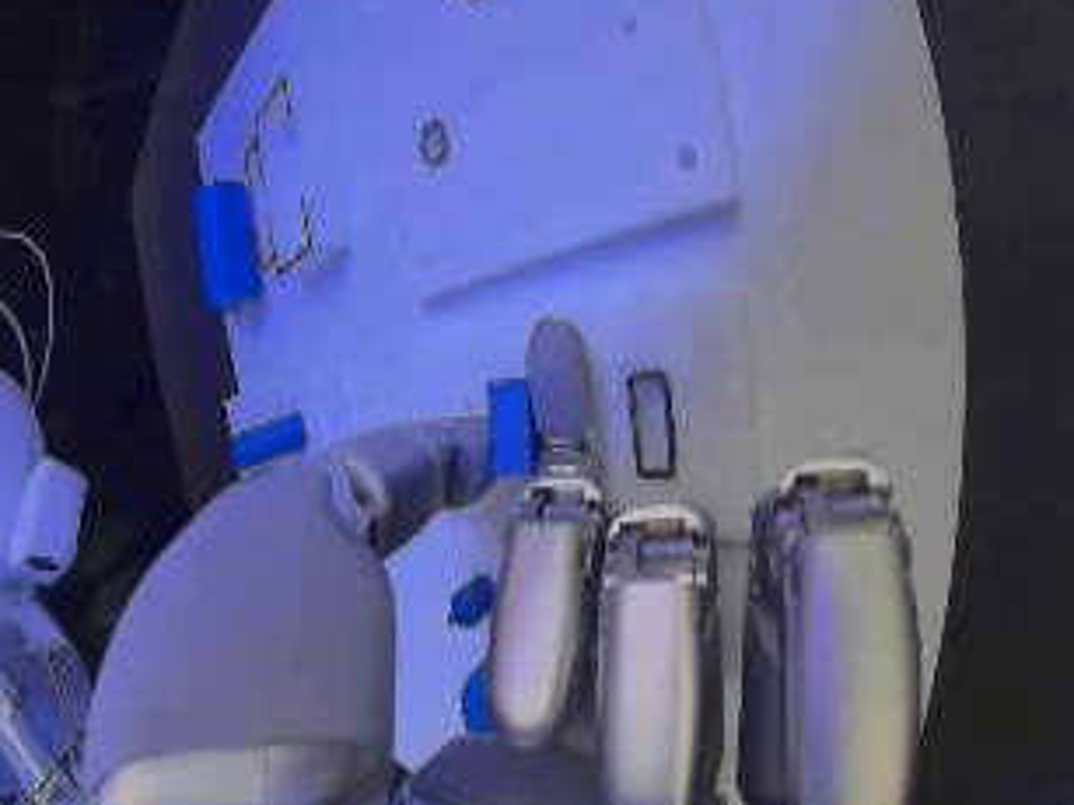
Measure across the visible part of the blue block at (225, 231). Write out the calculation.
Real size ≈ 6.0 cm
Endpoints: (220, 182), (234, 307)
Size in pixels = √((234 - 220)² + (307 - 182)²) = 126 px
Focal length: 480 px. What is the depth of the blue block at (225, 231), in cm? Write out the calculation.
Distance from the camera = focal length · real size / size in pixels = 480 · 6.0 / 126 = 22.9 cm
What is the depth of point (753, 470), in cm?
10.5
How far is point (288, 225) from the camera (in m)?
0.191
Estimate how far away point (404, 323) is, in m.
0.181
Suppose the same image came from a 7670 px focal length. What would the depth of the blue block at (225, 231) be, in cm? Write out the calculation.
Distance from the camera = focal length · real size / size in pixels = 7670 · 6.0 / 126 = 365.2 cm
